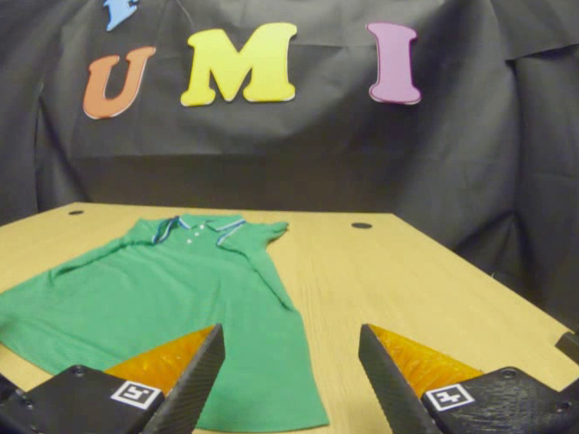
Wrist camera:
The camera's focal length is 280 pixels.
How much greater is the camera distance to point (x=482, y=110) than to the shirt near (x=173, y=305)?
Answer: About 29.8 centimeters
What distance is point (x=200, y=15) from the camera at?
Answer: About 67.4 centimeters
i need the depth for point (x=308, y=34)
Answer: About 66.6 centimeters
